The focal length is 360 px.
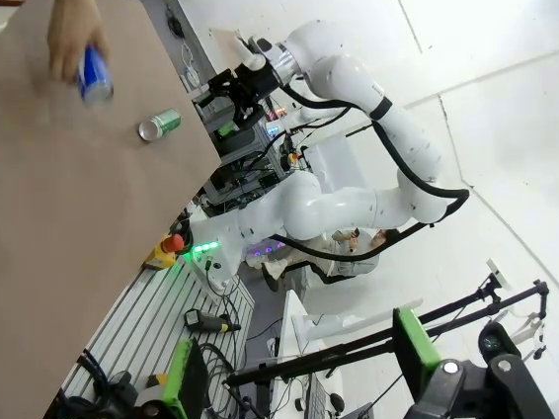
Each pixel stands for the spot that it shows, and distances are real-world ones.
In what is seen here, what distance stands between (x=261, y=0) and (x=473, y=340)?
4.168 metres

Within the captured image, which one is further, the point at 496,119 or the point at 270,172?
the point at 496,119

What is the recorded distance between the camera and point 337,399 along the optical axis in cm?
132.2

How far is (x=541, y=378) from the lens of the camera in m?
1.677

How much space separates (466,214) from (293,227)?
3.381 metres

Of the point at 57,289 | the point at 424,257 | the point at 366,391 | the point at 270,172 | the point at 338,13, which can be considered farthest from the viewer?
the point at 338,13

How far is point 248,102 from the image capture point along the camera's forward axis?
712 mm

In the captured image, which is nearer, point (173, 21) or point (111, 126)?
point (111, 126)

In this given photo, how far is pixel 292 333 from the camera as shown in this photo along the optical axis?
1.201 metres

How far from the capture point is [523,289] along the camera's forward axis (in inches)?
93.77

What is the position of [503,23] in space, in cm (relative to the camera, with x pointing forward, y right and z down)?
(323.7, 265.6, -221.4)

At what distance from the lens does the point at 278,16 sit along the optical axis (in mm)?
3892

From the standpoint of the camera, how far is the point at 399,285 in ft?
10.810

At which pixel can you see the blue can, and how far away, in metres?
(93, 73), 0.431 metres

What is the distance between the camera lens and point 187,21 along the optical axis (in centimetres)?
407.7

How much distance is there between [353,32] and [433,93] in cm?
119.8

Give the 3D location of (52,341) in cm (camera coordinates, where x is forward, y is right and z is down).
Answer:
(34.6, -27.1, 15.7)

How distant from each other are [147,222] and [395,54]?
4014 mm
